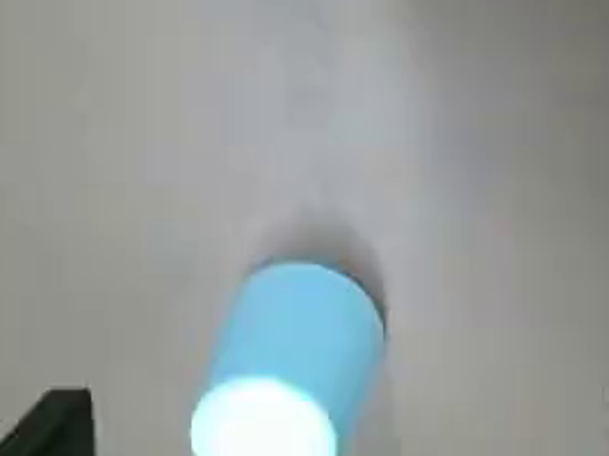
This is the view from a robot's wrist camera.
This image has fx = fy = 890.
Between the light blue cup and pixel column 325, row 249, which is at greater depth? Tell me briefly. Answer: That would be pixel column 325, row 249.
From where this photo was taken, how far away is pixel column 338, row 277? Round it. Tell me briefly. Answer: 40 cm.
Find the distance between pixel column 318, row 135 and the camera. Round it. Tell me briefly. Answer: About 38 cm from the camera.
